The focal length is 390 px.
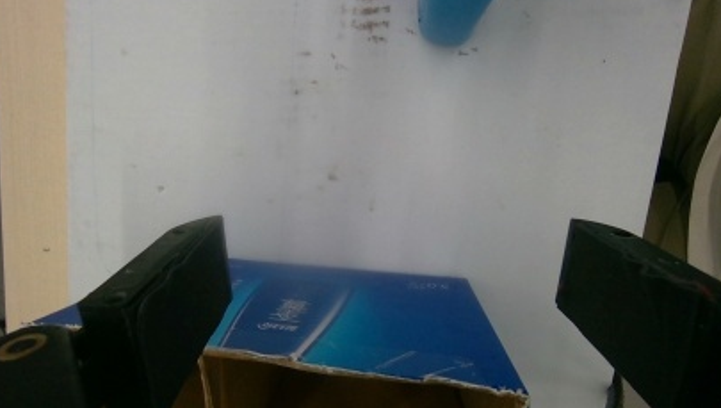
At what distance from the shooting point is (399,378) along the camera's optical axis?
17.1 centimetres

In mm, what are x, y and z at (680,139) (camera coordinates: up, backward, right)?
(69, -422, 348)

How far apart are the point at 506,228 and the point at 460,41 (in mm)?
154

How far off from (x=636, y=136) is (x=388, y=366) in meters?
0.27

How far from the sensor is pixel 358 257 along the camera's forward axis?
1.090ft

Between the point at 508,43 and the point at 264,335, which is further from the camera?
the point at 508,43

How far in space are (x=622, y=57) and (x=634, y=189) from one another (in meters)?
0.10

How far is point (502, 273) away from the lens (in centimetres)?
32.5

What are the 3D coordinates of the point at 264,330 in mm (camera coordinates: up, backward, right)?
(-68, -205, -52)

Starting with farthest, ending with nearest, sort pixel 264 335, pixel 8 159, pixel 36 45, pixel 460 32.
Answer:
1. pixel 8 159
2. pixel 36 45
3. pixel 460 32
4. pixel 264 335

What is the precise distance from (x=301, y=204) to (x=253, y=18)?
6.19 inches

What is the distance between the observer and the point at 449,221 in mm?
323

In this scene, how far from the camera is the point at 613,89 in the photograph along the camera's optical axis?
0.30 m

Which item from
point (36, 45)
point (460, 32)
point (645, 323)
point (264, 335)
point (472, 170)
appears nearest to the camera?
point (645, 323)

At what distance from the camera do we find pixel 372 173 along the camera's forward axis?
0.32 m

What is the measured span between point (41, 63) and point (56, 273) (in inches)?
7.85

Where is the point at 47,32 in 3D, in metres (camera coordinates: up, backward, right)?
(0.151, -0.338, -0.278)

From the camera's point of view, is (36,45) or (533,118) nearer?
(533,118)

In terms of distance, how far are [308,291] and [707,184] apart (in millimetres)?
404

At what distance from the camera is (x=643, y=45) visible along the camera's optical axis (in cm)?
29.7

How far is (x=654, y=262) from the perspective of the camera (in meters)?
0.07

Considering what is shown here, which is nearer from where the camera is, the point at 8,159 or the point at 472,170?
the point at 472,170

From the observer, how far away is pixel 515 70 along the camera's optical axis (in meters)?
0.31
